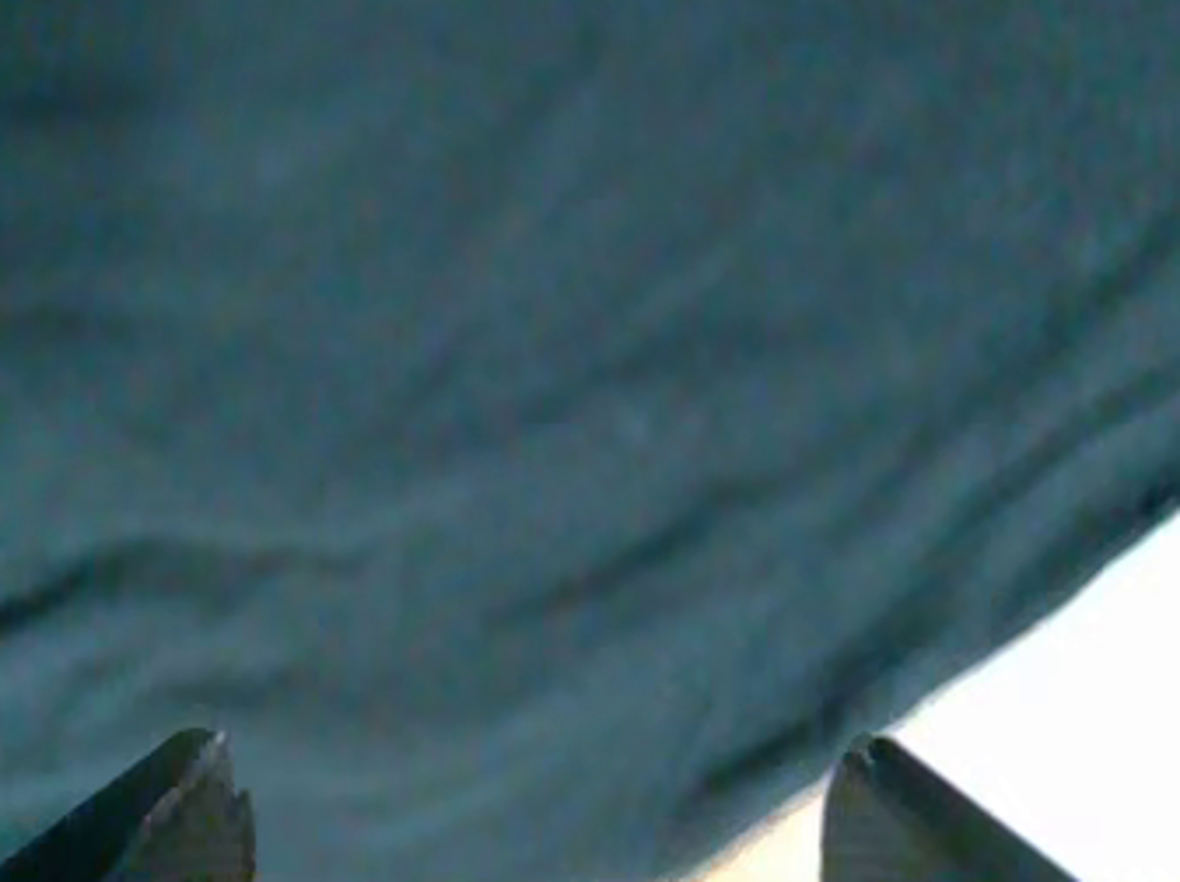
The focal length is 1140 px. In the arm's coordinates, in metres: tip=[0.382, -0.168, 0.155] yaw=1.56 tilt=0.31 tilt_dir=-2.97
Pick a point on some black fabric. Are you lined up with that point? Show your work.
Black fabric: pixel (407, 260)
Where the gripper would land: (579, 444)
Gap right in the image ≈ -0.039 m
Gap up in the image ≈ 0.041 m
Image right, in the arm's axes = (cos(yaw), sin(yaw)) = (cos(1.56), sin(1.56)) = (0.011, 1.000)
Image up, in the arm's axes = (-sin(yaw), cos(yaw)) = (-1.000, 0.011)
Move = gap right * image right + gap up * image up = -0.039 * (0.011, 1.000) + 0.041 * (-1.000, 0.011) = (-0.041, -0.039) m
Target = tip + move = (0.382, -0.168) + (-0.041, -0.039) = (0.341, -0.207) m
Distance to move = sqrt((-0.041)^2 + (-0.039)^2) = 0.057 m
Lined up (within 0.02 m)? 0.057 >= 0.02, so no
